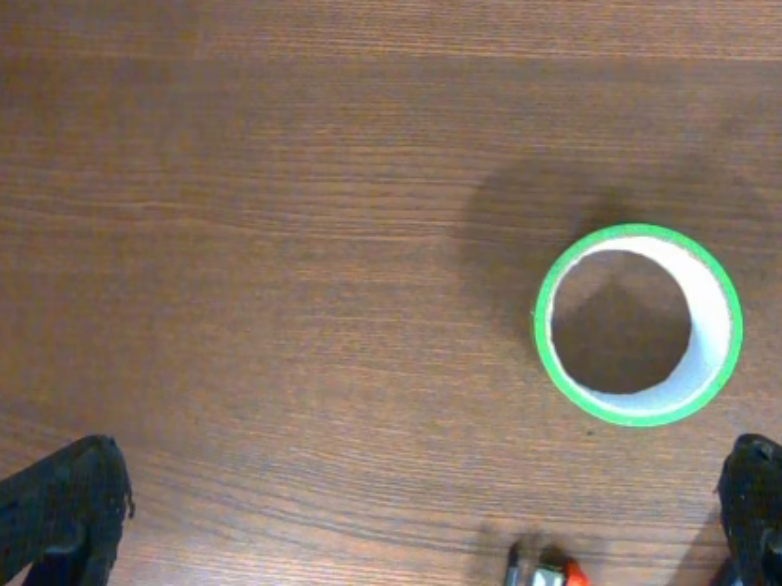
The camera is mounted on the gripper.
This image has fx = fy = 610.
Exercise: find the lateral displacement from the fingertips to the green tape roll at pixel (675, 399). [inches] right 4.3 inches
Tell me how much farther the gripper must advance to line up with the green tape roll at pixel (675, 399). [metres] 0.144 metres
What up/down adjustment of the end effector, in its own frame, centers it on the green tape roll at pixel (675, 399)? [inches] down 4.2 inches
